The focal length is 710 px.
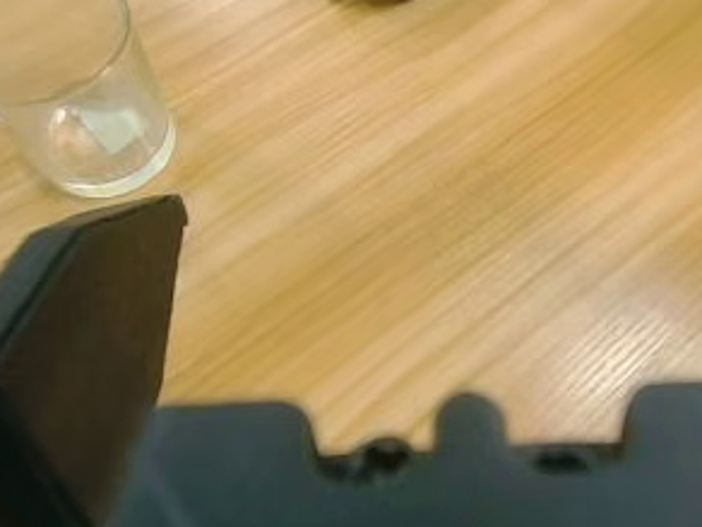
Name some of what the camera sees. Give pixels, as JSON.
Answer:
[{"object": "clear glass", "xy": [58, 78]}]

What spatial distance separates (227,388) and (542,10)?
10.71 inches

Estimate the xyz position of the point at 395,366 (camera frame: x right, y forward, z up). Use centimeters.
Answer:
(2.1, 32.9, -4.7)

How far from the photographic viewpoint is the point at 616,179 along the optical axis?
0.361m

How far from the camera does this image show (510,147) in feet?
1.213

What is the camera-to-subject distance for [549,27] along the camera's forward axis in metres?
0.398

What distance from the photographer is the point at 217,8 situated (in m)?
0.407

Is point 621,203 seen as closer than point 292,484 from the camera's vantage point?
No

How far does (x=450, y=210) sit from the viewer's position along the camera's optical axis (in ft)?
1.172

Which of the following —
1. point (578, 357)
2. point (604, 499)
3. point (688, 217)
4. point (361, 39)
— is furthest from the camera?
point (361, 39)

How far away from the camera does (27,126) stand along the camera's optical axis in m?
0.307

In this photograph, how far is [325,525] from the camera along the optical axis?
0.052m

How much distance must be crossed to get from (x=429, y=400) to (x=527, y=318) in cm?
6.2

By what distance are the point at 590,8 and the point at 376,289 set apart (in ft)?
0.708

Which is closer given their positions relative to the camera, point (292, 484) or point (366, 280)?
point (292, 484)

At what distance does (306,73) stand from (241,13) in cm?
5.3

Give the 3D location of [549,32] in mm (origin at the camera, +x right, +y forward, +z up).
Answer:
(114, 397, 133)

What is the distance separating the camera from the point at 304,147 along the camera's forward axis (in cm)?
37.3
